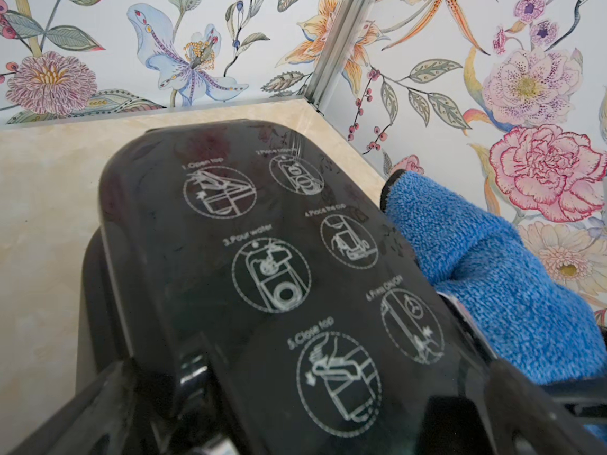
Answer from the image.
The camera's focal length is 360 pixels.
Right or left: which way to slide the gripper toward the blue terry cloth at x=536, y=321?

Right, I think.

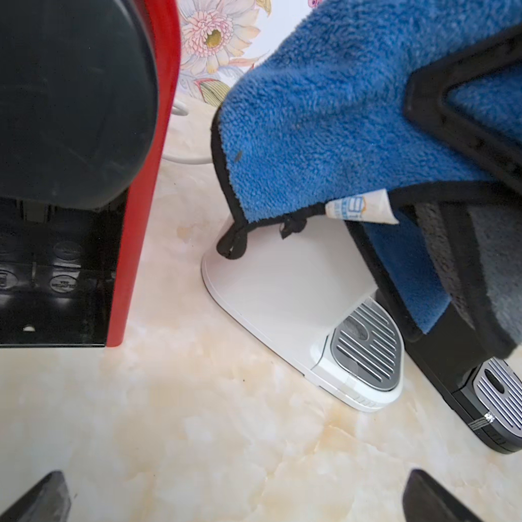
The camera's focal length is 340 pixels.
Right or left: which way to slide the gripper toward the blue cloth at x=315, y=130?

Right, I think.

